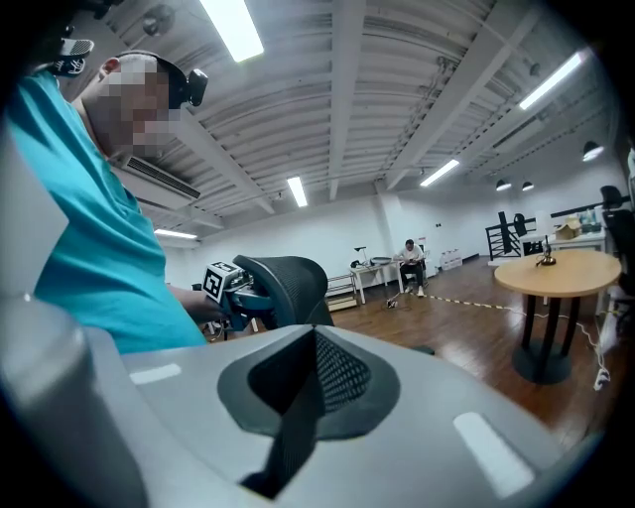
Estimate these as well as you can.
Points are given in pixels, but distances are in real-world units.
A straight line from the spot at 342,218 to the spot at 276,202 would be 6 ft long.
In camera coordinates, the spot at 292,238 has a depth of 13 ft.
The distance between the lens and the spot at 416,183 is 13 ft.
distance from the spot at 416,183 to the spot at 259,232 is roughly 16 ft
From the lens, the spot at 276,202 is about 13 ft away.
